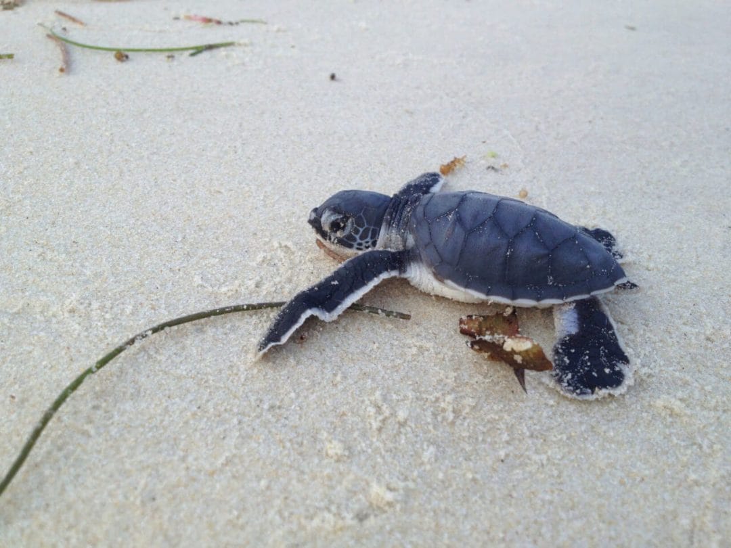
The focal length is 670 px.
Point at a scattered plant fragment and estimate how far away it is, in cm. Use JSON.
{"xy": [145, 49], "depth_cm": 22.8}
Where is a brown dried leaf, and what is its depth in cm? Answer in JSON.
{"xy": [504, 341], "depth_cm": 13.3}
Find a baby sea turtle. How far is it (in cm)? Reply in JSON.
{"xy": [474, 266], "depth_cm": 14.3}
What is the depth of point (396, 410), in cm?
12.6
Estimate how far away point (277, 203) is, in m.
0.176
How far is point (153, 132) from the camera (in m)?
0.196
